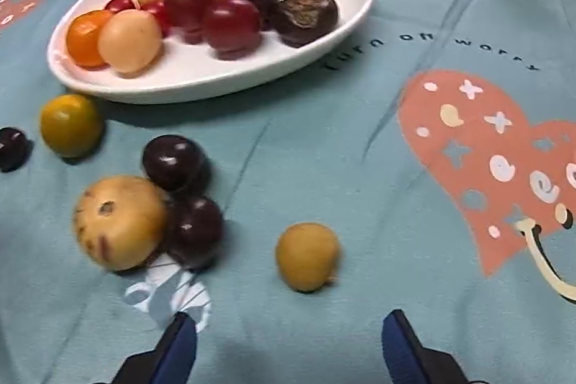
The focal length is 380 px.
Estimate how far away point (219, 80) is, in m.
0.18
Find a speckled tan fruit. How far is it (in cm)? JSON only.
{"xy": [121, 223], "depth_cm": 15.2}
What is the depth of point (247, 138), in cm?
20.5
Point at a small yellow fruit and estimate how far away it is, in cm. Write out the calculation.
Position in the image: (307, 257)
Endpoints: (308, 223), (308, 293)
Span in the image = 293 − 223 = 70 px
Real span ≈ 2.9 cm
Depth = focal length × real span / span in the image = 380 × 2.9 / 70 = 15.7 cm
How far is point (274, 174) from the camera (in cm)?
19.3
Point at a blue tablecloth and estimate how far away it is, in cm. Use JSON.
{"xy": [358, 126], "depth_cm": 20.6}
